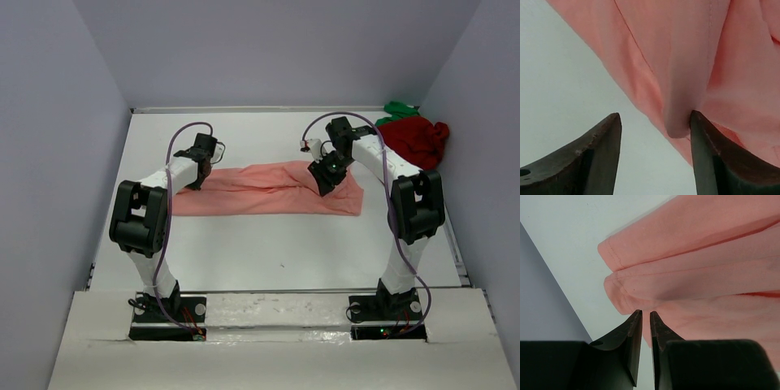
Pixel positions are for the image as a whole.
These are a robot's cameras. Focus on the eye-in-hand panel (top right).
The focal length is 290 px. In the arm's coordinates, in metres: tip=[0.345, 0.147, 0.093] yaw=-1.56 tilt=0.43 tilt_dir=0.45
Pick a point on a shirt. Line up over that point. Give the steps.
Shirt: at (682, 109)
Going straight down, the gripper lands at: (662, 101)
Gap right in the image ≈ 0.012 m
Gap up in the image ≈ -0.003 m
Image right, in the arm's axes = (cos(yaw), sin(yaw)) = (cos(-1.56), sin(-1.56)) = (0.011, -1.000)
Image up, in the arm's axes = (-sin(yaw), cos(yaw)) = (1.000, 0.011)
Move = gap right × image right + gap up × image up = 0.012 × (0.011, -1.000) + (-0.003) × (1.000, 0.011) = (-0.003, -0.012) m
Target = tip + move = (0.345, 0.147) + (-0.003, -0.012) = (0.342, 0.135) m
Distance to move = √((-0.003)² + (-0.012)²) = 0.012 m
Lined up already (within 0.02 m)? 0.012 < 0.02, so yes
